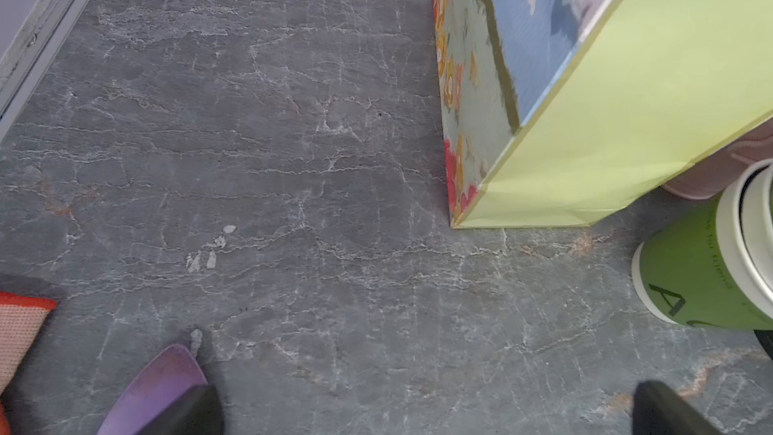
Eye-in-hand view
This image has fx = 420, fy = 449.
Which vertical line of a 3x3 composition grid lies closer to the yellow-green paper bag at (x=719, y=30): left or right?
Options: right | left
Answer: right
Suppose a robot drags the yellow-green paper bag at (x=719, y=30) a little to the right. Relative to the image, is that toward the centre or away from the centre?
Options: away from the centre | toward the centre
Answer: away from the centre
